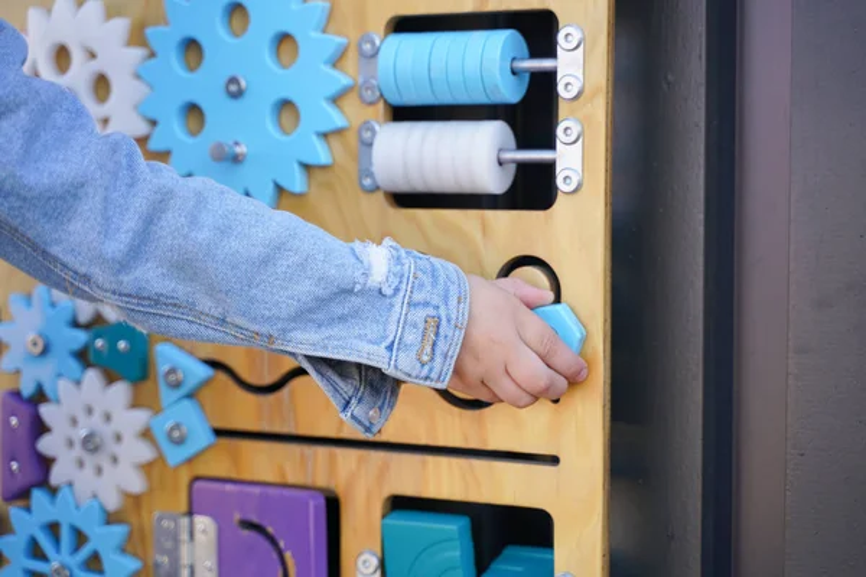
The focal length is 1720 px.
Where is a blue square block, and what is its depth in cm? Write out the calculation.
Pixel: (182, 432)
Opposite edges: (169, 465), (195, 401)
Size in the image = √((195 − 169)² + (465 − 401)²) = 69 px
Actual size ≈ 4.5 cm
Distance from the camera = focal length × actual size / size in the image = 1720 × 4.5 / 69 = 112.2 cm
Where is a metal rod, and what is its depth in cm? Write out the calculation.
Pixel: (527, 156)
Opposite edges: (498, 157), (554, 156)
Size in the image = √((554 − 498)² + (157 − 156)²) = 56 px
Actual size ≈ 3.3 cm
Distance from the camera = focal length × actual size / size in the image = 1720 × 3.3 / 56 = 101.4 cm
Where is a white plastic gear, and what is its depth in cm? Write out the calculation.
Pixel: (95, 440)
Opposite edges: (85, 370), (116, 509)
Size in the image = √((116 − 85)² + (509 − 370)²) = 142 px
Actual size ≈ 9.6 cm
Distance from the camera = focal length × actual size / size in the image = 1720 × 9.6 / 142 = 116.3 cm
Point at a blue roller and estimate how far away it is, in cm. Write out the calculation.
Pixel: (452, 68)
Opposite edges: (378, 69), (528, 56)
Size in the image = √((528 − 378)² + (69 − 56)²) = 151 px
Actual size ≈ 8.9 cm
Distance from the camera = focal length × actual size / size in the image = 1720 × 8.9 / 151 = 101.4 cm
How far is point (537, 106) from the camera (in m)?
1.092
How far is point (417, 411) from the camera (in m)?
1.058
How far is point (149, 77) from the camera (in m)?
1.112
